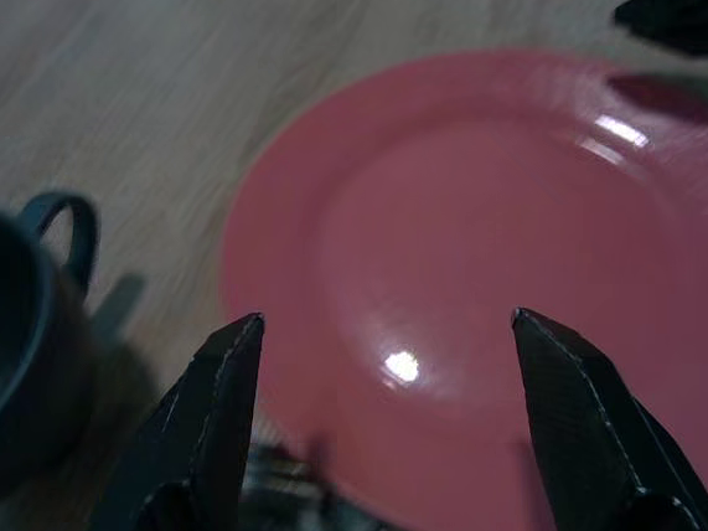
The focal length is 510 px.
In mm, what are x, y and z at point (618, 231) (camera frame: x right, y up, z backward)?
(100, 13, -198)

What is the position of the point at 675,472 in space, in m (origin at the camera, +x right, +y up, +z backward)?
(0.041, -0.027, -0.068)

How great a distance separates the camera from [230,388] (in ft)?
0.270

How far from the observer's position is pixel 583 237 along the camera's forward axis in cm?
19.9

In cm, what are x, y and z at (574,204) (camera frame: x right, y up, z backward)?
(8.9, 2.5, -20.8)

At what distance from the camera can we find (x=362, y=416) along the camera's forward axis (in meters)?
0.164

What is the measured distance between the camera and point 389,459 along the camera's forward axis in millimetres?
154

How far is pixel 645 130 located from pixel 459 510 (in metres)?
0.173

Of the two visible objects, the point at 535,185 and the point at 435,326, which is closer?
the point at 435,326

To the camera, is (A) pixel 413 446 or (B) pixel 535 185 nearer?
(A) pixel 413 446

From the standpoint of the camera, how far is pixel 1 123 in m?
0.283

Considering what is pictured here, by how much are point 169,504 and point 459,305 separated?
0.450 ft

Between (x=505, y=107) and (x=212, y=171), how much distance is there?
0.463 ft

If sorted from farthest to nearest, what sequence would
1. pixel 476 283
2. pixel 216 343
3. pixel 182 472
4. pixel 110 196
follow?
pixel 110 196 > pixel 476 283 > pixel 216 343 > pixel 182 472

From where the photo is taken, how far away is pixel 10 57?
1.048 ft

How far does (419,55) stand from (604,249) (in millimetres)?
149

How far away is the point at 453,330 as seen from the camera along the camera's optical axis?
181 millimetres

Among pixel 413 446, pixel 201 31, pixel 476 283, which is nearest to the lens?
pixel 413 446

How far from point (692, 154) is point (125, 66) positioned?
0.969ft

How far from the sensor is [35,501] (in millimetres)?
167

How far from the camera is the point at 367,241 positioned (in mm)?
208

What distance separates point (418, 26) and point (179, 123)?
0.473 feet
